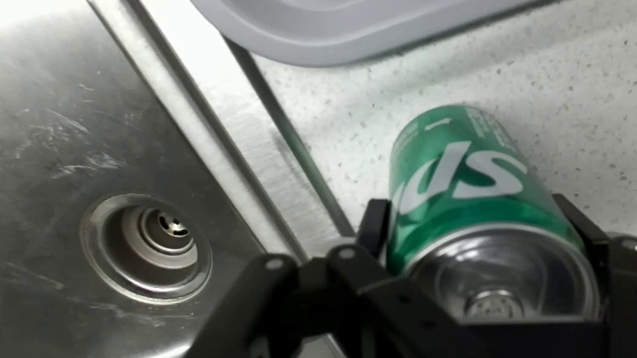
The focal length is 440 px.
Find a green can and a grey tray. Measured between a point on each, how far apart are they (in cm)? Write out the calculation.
Green can: pixel (485, 243), depth ≈ 12.2 cm
Grey tray: pixel (318, 11), depth ≈ 18.2 cm
Offset in the image plane ≈ 10.1 cm
Depth offset = 18.2 - 12.2 = 6.0 cm
Straight-line distance = √(offset in the image plane² + depth offset²) = √(10.1² + 6.0²) = 11.7 cm
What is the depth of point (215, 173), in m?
0.222
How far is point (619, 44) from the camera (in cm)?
18.7
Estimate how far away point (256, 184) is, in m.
0.220
